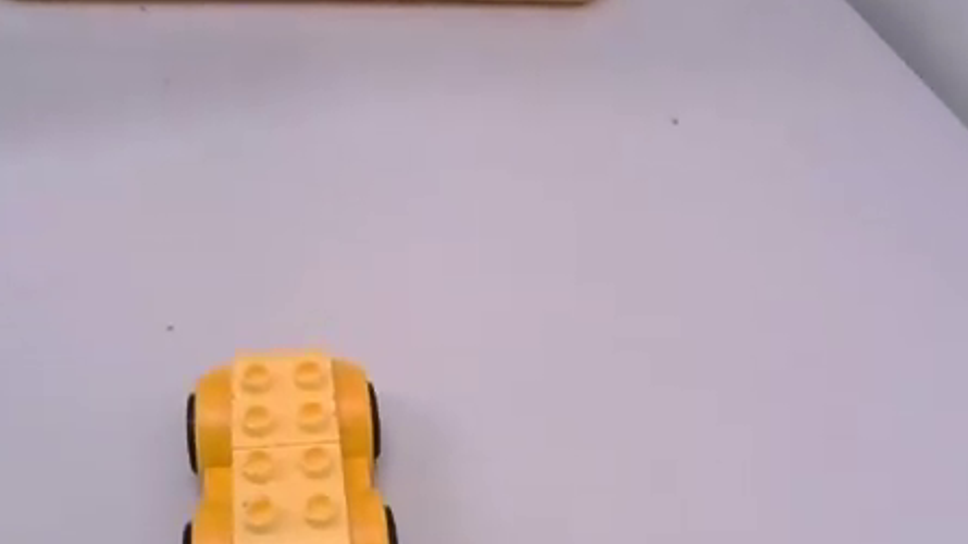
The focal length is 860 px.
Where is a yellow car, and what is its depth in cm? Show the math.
Location: (290, 499)
Edges: (196, 499), (383, 499)
Size in pixels = 383 - 196 = 187 px
Actual size: about 5.5 cm
Depth = focal length * actual size / size in pixels = 860 * 5.5 / 187 = 25.3 cm
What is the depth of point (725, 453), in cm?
31.4
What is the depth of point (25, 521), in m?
0.27
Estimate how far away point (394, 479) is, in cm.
29.2
